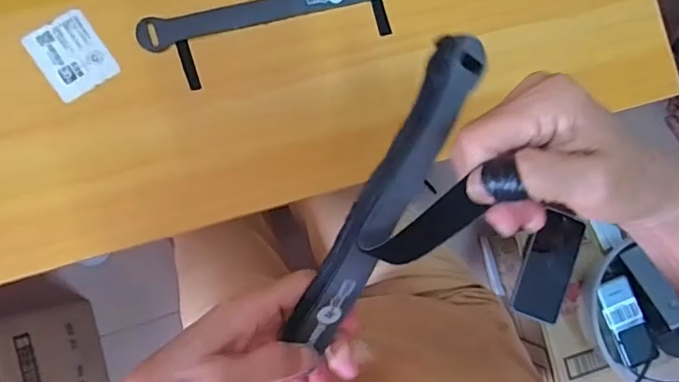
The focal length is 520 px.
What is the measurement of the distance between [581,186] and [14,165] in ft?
1.314

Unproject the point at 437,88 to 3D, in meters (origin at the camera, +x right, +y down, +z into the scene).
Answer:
(0.046, -0.048, 0.244)

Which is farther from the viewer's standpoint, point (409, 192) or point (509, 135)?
point (409, 192)

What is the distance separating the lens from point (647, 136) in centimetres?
99.4

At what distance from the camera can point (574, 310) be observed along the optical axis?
0.751m

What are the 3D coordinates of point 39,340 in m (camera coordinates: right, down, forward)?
(-0.424, 0.214, 0.761)

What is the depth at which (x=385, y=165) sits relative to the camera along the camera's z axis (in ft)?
0.850

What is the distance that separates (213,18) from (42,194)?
19.2cm

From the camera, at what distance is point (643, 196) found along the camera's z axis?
217 mm

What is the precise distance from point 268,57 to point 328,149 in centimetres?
8.9

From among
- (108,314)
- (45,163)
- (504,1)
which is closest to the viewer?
(45,163)

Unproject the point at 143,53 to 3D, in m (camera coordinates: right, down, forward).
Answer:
(-0.152, -0.107, 0.429)

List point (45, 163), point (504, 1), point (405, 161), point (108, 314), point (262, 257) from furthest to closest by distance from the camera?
point (108, 314) → point (262, 257) → point (504, 1) → point (45, 163) → point (405, 161)

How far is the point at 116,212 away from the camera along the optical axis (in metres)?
0.427

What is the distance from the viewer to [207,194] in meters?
0.433

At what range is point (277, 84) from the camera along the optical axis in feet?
1.429

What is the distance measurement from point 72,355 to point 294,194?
1.853ft

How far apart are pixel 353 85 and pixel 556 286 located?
1.633 feet

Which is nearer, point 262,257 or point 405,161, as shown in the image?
point 405,161

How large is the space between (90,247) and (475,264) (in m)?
0.686

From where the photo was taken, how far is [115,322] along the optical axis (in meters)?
0.933

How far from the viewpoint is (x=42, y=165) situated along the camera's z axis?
418 millimetres
